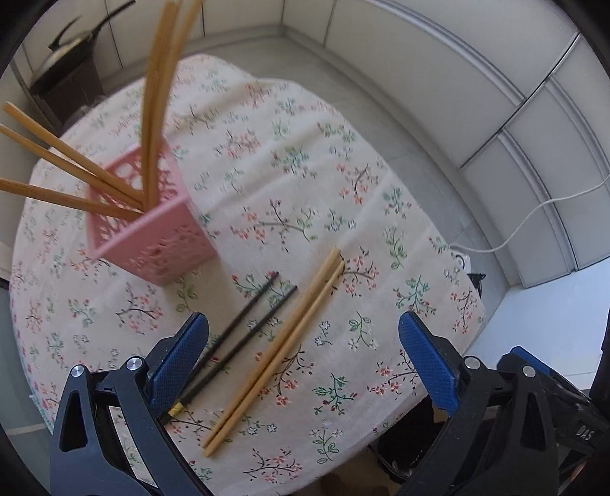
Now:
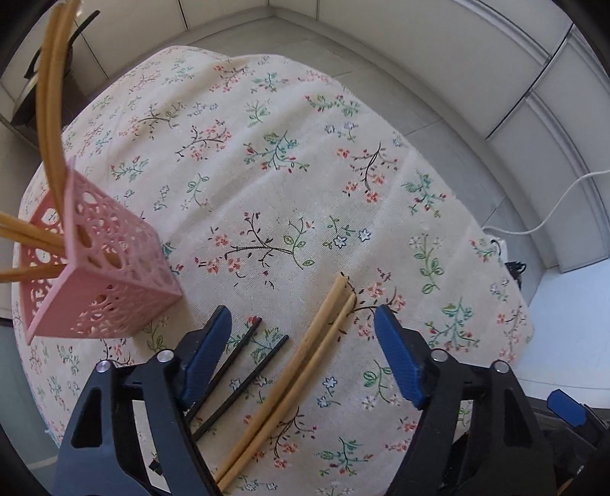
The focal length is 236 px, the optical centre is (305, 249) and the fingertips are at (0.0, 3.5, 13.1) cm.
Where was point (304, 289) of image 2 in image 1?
[309, 255]
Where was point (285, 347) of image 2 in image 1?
[294, 295]
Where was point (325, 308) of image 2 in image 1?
[323, 270]
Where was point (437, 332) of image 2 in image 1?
[402, 296]
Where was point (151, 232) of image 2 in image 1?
[194, 204]
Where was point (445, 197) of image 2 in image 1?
[410, 205]
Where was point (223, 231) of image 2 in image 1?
[253, 211]
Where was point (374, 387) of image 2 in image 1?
[357, 332]
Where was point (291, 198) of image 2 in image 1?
[303, 194]
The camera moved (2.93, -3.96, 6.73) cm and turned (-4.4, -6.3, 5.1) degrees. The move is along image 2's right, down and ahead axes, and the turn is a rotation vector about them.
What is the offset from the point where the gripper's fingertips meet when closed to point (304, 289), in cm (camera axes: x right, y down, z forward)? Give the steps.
In image 1: (309, 255)
Lens distortion: small
Corrected for the turn = (309, 255) rotated by (4.4, 6.3, -5.1) degrees = (335, 235)
Disparity in y = 235 - 289 = -54 px
Pixels from centre = 235 - 249 = -14 px
Depth = (focal length × move down - pixels from centre × move ahead) / disparity = (236 × (-3.96) - (-14) × 6.73) / (-54) = (-934.56 - (-94.22)) / (-54) = -840.34 / (-54) = 15.6 cm
Right of the camera = (x - centre x) × depth / focal length = (304 - 305) × 15.6 / 236 = -0.1 cm
Down from the camera = (y - centre y) × depth / focal length = (289 - 249) × 15.6 / 236 = 2.6 cm
Offset = (right, down, depth) - fingertips = (-0.1, 2.6, 15.6) - (0.0, 3.5, 13.1) = (-0.1, -0.9, 2.5) cm
Between the fingers? no
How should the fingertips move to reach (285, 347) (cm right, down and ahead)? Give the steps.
In image 1: (294, 295)
Lens distortion: too large to triangulate
Depth ≈ 14.6 cm
Right of the camera ≈ -1.3 cm
Down from the camera ≈ 6.5 cm
Offset = (right, down, depth) - fingertips = (-1.3, 6.5, 14.6) - (0.0, 3.5, 13.1) = (-1.3, 3.0, 1.5) cm
Between the fingers? no
